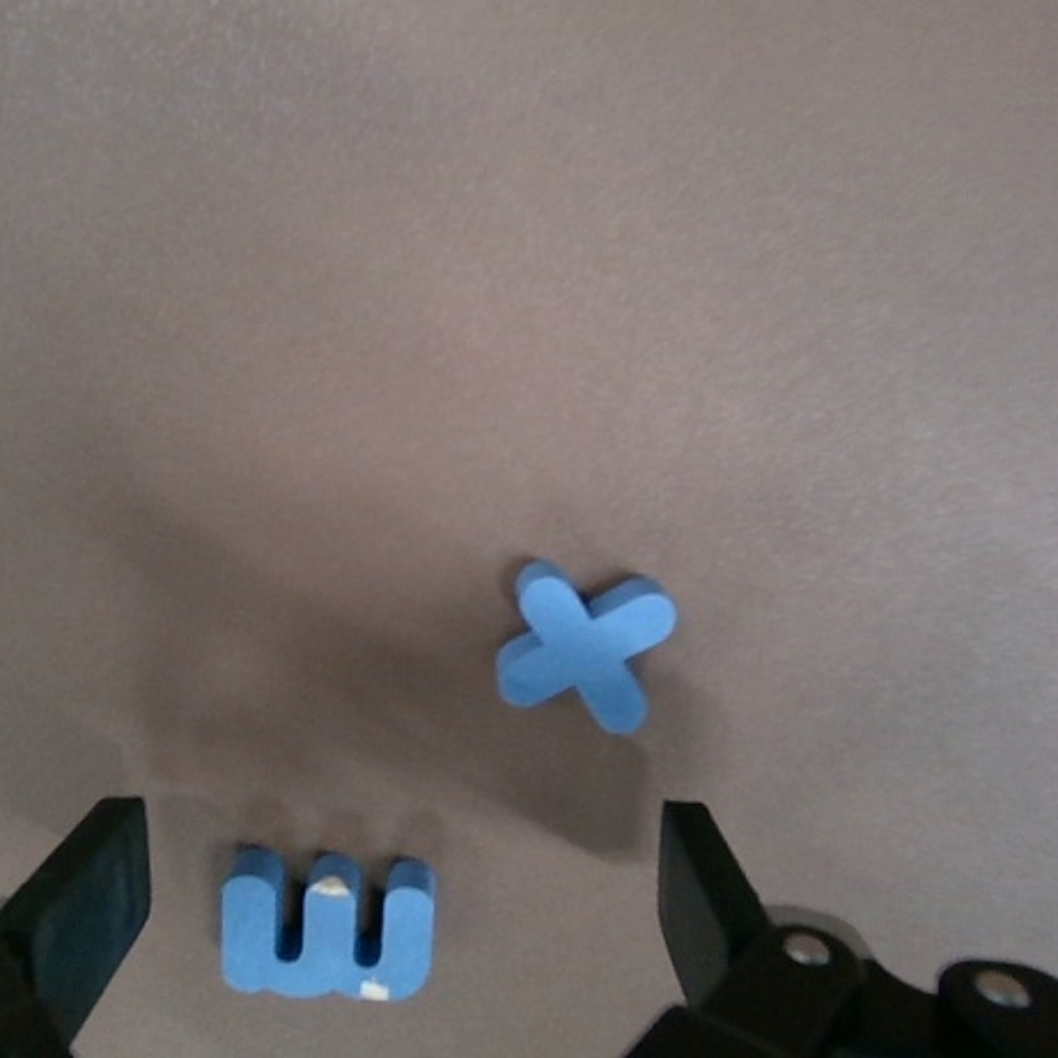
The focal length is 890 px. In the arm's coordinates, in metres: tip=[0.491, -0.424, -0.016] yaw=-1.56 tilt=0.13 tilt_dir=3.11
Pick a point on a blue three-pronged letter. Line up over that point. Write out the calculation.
Blue three-pronged letter: pixel (329, 923)
Spot straight below the gripper: (403, 853)
Offset right in the picture: about -0.012 m
Offset up in the picture: about -0.004 m
Picture right, in the arm's axes = (cos(yaw), sin(yaw)) = (cos(-1.56), sin(-1.56)) = (0.011, -1.000)
Picture up, in the arm's axes = (-sin(yaw), cos(yaw)) = (1.000, 0.011)
Move = offset right * picture right + offset up * picture up = -0.012 * (0.011, -1.000) + (-0.004) * (1.000, 0.011) = (-0.004, 0.012) m
Target = tip + move = (0.491, -0.424) + (-0.004, 0.012) = (0.487, -0.412) m
Length of the move = sqrt((-0.004)^2 + 0.012^2) = 0.013 m
Already lined up (within 0.02 m)? 0.013 < 0.02, so yes
